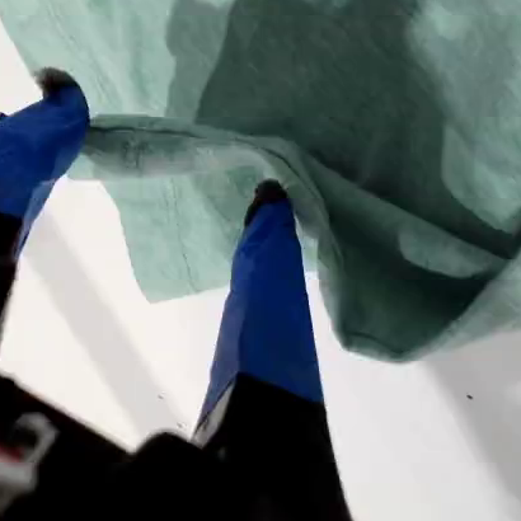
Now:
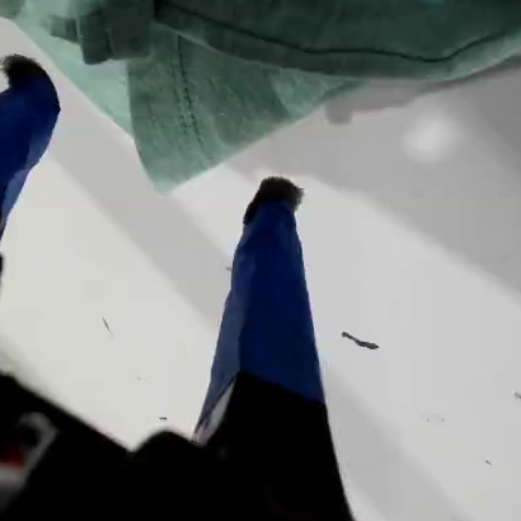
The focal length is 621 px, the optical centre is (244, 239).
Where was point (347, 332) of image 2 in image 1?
hidden
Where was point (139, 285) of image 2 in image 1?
[99, 388]
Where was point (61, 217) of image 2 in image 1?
[51, 328]
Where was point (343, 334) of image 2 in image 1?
hidden
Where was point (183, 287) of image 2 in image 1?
[132, 397]
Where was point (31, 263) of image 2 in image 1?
[18, 354]
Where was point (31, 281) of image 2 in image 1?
[14, 367]
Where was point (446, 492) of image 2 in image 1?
out of view
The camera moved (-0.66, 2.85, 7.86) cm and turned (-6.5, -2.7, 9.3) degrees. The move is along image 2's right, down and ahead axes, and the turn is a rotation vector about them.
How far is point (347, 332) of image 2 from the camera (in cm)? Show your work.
In image 1: hidden, so can't triangulate
Estimated depth: about 18.4 cm
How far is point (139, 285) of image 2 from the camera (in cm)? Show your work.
In image 1: (99, 388)
Lens distortion: small
Without the rotation = (99, 388) rotated by (6.5, 2.7, -9.3) degrees = (152, 333)
Shift in y = 333 - 285 = 48 px
Pixels from centre = 333 - 239 = 94 px
Depth = (focal length * move down - pixels from centre * move ahead) / shift = (621 * 2.85 - 94 * 7.86) / 48 = (1769.85 - 738.84) / 48 = 1031.01 / 48 = 21.5 cm
